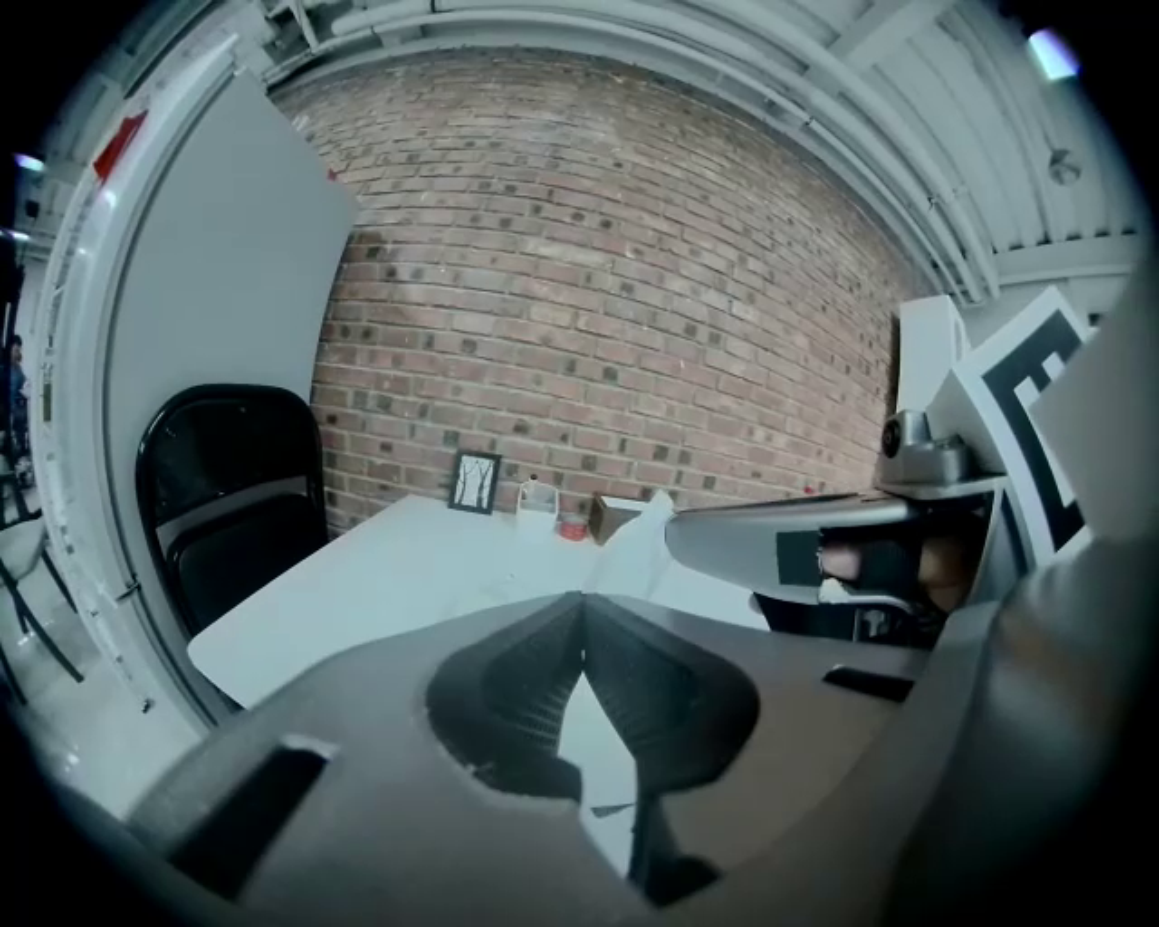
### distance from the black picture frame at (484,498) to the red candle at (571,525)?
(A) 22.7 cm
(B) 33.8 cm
A

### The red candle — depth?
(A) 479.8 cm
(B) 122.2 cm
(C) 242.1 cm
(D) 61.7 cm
D

